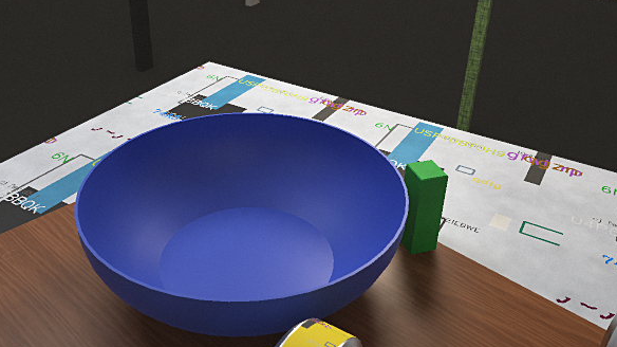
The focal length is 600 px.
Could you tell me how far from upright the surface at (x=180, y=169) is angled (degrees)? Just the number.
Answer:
38
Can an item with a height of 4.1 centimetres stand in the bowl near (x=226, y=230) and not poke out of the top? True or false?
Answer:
true
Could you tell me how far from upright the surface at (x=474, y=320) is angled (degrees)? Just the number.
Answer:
90
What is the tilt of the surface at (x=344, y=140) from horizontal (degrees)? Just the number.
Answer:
86
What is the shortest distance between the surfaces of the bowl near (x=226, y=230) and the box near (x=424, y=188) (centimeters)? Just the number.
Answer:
1.4
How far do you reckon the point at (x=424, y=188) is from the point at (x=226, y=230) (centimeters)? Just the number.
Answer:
17.4
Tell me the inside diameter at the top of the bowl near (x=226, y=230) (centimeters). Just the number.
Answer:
24.2
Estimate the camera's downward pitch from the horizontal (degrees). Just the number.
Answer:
32
